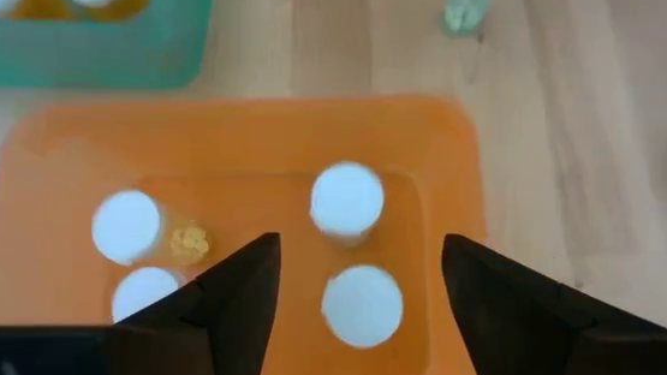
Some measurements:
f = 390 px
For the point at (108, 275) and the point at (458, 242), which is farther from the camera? the point at (108, 275)
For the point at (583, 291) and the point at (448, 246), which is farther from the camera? the point at (583, 291)
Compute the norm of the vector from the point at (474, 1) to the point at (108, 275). about 241 mm
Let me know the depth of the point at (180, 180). about 214 mm
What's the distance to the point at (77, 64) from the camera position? about 200 mm
